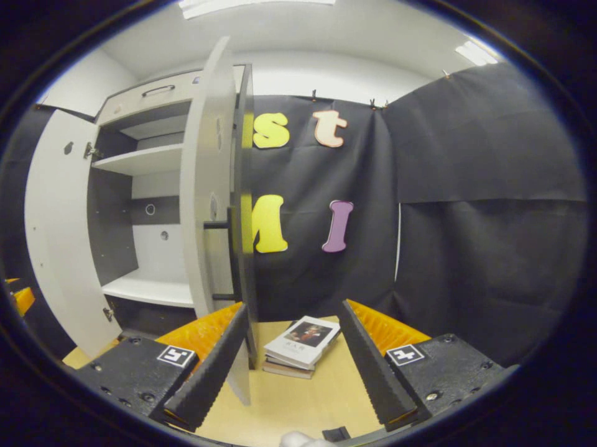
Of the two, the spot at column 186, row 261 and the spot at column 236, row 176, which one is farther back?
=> the spot at column 236, row 176
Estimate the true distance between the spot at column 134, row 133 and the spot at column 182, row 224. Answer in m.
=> roughly 0.716m
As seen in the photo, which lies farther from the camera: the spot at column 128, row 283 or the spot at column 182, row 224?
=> the spot at column 128, row 283
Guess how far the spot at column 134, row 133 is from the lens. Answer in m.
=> roughly 0.484m
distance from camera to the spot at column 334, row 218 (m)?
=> roughly 0.992m
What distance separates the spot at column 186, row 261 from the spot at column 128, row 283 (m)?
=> roughly 0.548m
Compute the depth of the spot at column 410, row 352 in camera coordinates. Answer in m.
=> roughly 0.062m
